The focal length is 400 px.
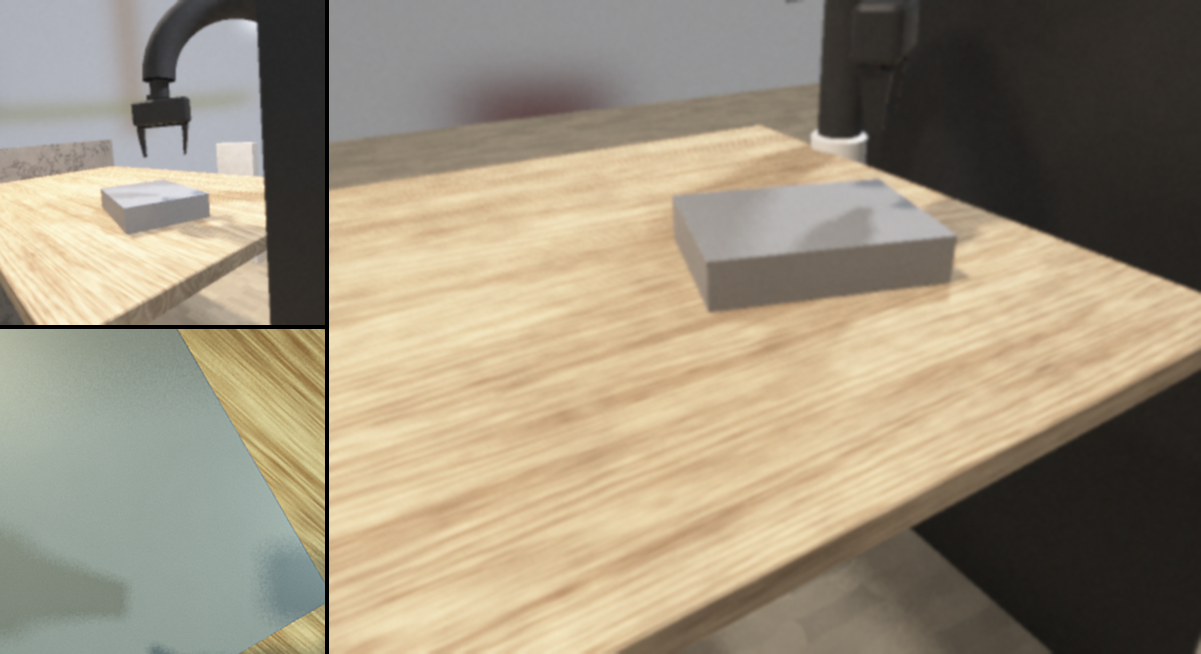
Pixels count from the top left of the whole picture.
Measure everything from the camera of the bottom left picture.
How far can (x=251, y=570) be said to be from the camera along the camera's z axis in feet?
0.683

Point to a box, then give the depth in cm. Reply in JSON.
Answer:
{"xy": [54, 473], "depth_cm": 19.4}

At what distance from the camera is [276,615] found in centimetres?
21.2

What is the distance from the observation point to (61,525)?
0.645 ft

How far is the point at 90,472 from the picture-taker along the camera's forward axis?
0.643 feet

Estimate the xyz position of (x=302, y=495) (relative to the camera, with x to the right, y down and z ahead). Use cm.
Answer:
(8.7, 0.3, 26.3)

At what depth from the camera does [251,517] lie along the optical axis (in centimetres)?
20.6

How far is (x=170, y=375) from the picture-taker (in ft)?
0.643

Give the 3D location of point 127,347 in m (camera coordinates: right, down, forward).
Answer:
(-0.017, -0.067, 0.193)

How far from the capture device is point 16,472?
0.630 feet

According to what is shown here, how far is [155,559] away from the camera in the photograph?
203mm
